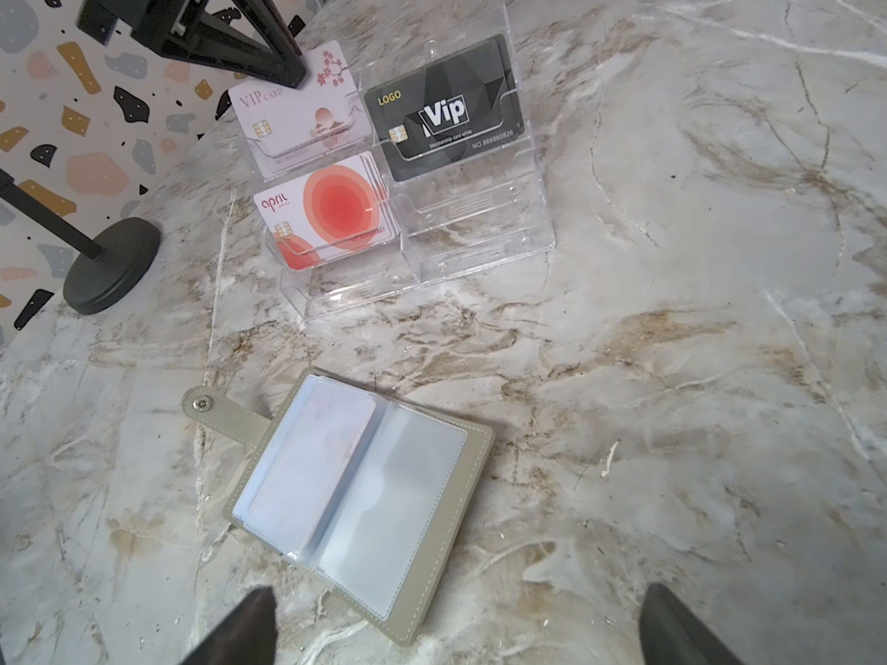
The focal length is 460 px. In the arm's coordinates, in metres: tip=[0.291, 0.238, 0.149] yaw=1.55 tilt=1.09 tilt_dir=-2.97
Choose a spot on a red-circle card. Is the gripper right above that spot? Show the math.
Red-circle card: at (335, 208)
Spot straight below the gripper: (560, 650)
Error right in the picture ≈ -0.116 m
Error up in the picture ≈ 0.240 m
Picture right, in the arm's axes = (cos(yaw), sin(yaw)) = (cos(1.55), sin(1.55)) = (0.021, 1.000)
Picture up, in the arm's axes = (-sin(yaw), cos(yaw)) = (-1.000, 0.021)
Move = error right × picture right + error up × picture up = -0.116 × (0.021, 1.000) + 0.240 × (-1.000, 0.021) = (-0.242, -0.111) m
Goal = tip + move = (0.291, 0.238) + (-0.242, -0.111) = (0.049, 0.127) m
Distance to move = √((-0.242)² + (-0.111)²) = 0.266 m
Lined up (within 0.02 m)? 0.266 ≥ 0.02, so no
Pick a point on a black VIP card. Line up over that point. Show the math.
Black VIP card: at (444, 118)
Spot straight below the gripper: (560, 650)
Error right in the picture ≈ -0.029 m
Error up in the picture ≈ 0.263 m
Picture right, in the arm's axes = (cos(yaw), sin(yaw)) = (cos(1.55), sin(1.55)) = (0.021, 1.000)
Picture up, in the arm's axes = (-sin(yaw), cos(yaw)) = (-1.000, 0.021)
Move = error right × picture right + error up × picture up = -0.029 × (0.021, 1.000) + 0.263 × (-1.000, 0.021) = (-0.264, -0.023) m
Goal = tip + move = (0.291, 0.238) + (-0.264, -0.023) = (0.027, 0.215) m
Distance to move = √((-0.264)² + (-0.023)²) = 0.265 m
Lined up already (within 0.02 m)? 0.265 ≥ 0.02, so no
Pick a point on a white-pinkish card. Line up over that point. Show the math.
White-pinkish card: at (297, 113)
Spot straight below the gripper: (560, 650)
Error right in the picture ≈ -0.128 m
Error up in the picture ≈ 0.286 m
Picture right, in the arm's axes = (cos(yaw), sin(yaw)) = (cos(1.55), sin(1.55)) = (0.021, 1.000)
Picture up, in the arm's axes = (-sin(yaw), cos(yaw)) = (-1.000, 0.021)
Move = error right × picture right + error up × picture up = -0.128 × (0.021, 1.000) + 0.286 × (-1.000, 0.021) = (-0.289, -0.122) m
Goal = tip + move = (0.291, 0.238) + (-0.289, -0.122) = (0.002, 0.116) m
Distance to move = √((-0.289)² + (-0.122)²) = 0.314 m
Lined up already (within 0.02 m)? 0.314 ≥ 0.02, so no
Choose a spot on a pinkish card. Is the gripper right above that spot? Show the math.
Pinkish card: at (325, 442)
Spot straight below the gripper: (560, 650)
Error right in the picture ≈ -0.128 m
Error up in the picture ≈ 0.101 m
Picture right, in the arm's axes = (cos(yaw), sin(yaw)) = (cos(1.55), sin(1.55)) = (0.021, 1.000)
Picture up, in the arm's axes = (-sin(yaw), cos(yaw)) = (-1.000, 0.021)
Move = error right × picture right + error up × picture up = -0.128 × (0.021, 1.000) + 0.101 × (-1.000, 0.021) = (-0.104, -0.126) m
Goal = tip + move = (0.291, 0.238) + (-0.104, -0.126) = (0.187, 0.112) m
Distance to move = √((-0.104)² + (-0.126)²) = 0.163 m
Lined up (within 0.02 m)? 0.163 ≥ 0.02, so no
